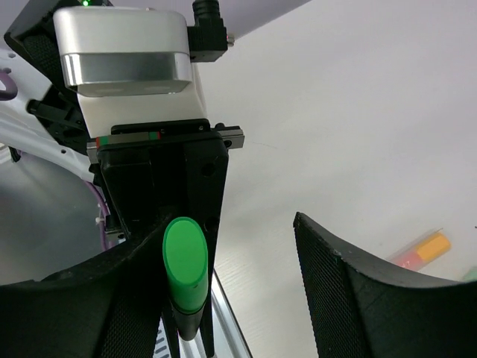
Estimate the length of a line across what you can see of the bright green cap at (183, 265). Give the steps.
Real span ≈ 1.4 cm
Opposite edges: (165, 266), (207, 264)
Span in the image = √((207 - 165)² + (266 - 264)²) = 42 px
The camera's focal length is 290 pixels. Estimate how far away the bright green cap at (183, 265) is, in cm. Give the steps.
Depth = focal length · real span / span in the image = 290 · 1.4 / 42 = 9.7 cm
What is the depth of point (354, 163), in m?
0.458
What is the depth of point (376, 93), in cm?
50.3
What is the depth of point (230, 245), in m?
0.448
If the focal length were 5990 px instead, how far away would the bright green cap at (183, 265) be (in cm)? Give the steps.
Depth = focal length · real span / span in the image = 5990 · 1.4 / 42 = 199.7 cm
